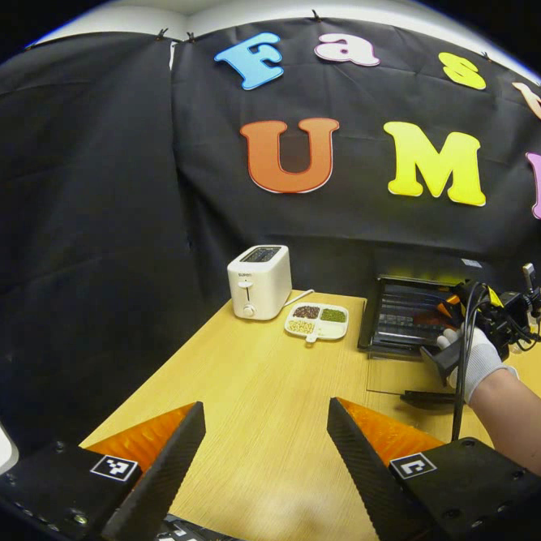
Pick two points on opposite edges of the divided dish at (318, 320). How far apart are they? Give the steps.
Actual size ≈ 14.9 cm
Edges: (285, 319), (347, 327)
Size in pixels = √((347 − 285)² + (327 − 319)²) = 63 px
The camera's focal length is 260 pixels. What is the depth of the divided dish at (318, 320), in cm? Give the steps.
Distance from the camera = focal length × actual size / size in pixels = 260 × 14.9 / 63 = 61.5 cm
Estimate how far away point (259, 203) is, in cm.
74.3
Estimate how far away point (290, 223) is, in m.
0.745
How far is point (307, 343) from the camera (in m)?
0.555
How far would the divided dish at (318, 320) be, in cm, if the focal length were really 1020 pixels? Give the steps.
Distance from the camera = focal length × actual size / size in pixels = 1020 × 14.9 / 63 = 241.2 cm
